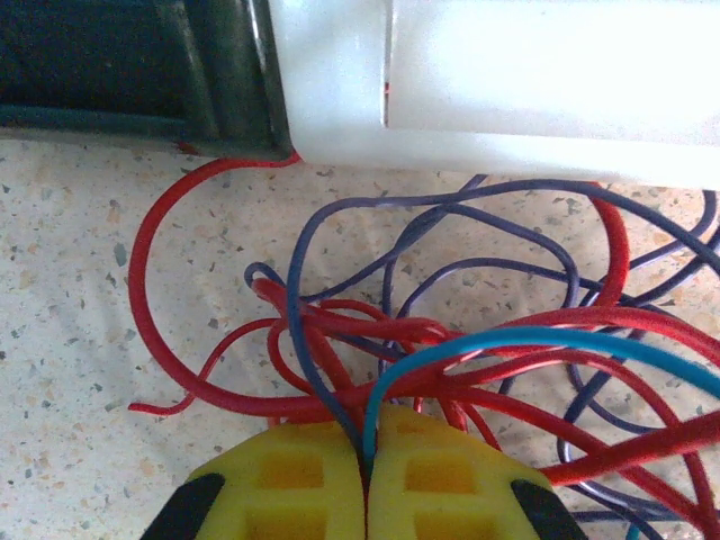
[request] Next: the spot at (419, 277) or the spot at (448, 458), which is closer to the camera? Answer in JSON.
[reply] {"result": "spot at (448, 458)"}
[request] Next: the spot at (500, 306) or the spot at (378, 388), which is closer to the camera? Answer in JSON.
[reply] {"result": "spot at (378, 388)"}
[request] Next: the spot at (452, 414) or the spot at (48, 275), which is closer to the camera? Answer in JSON.
[reply] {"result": "spot at (452, 414)"}
[request] I'm wondering how far the spot at (419, 277) is from the spot at (48, 275). [metres] Answer in JSON.
[reply] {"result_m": 0.09}
[request] Determine whether the spot at (360, 253) is positioned at a distance of less than 0.04 meters from the camera. Answer in JSON.
[reply] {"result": false}
